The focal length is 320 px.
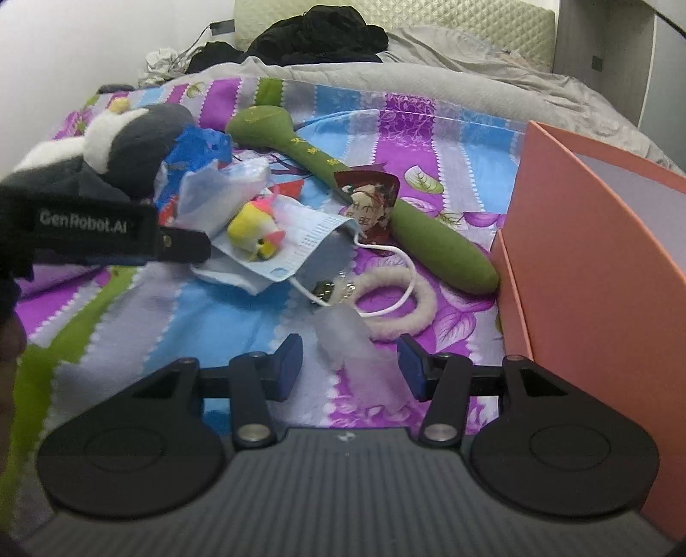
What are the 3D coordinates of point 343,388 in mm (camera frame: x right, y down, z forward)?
(-3, 64, 156)

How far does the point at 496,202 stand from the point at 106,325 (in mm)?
368

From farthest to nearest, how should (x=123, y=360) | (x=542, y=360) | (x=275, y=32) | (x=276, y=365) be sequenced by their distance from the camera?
(x=275, y=32)
(x=123, y=360)
(x=542, y=360)
(x=276, y=365)

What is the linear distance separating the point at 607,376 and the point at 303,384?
13.9 centimetres

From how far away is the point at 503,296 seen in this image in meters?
0.19

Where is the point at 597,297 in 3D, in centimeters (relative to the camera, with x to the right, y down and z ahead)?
(8.8, 1.2, 8.6)

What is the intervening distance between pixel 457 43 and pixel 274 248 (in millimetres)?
928

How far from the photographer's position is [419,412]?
141mm

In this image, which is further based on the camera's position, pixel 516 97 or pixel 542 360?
pixel 516 97

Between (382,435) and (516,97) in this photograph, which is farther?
(516,97)

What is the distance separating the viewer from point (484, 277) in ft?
0.66

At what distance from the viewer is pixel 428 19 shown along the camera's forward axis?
1.27 metres

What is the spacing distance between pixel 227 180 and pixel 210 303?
0.08 meters

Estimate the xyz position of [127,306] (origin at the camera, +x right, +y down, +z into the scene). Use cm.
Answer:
(-16.1, 3.0, 19.0)

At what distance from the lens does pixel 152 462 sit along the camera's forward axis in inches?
1.63

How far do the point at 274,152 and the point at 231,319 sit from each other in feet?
0.85

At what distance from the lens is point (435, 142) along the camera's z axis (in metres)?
0.40

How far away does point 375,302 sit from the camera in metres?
0.20

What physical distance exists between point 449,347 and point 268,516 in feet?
0.52

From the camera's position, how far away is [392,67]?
48.2 centimetres

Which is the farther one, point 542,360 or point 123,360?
point 123,360

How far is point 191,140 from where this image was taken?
0.756 feet

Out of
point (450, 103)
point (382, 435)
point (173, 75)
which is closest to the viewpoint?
point (382, 435)
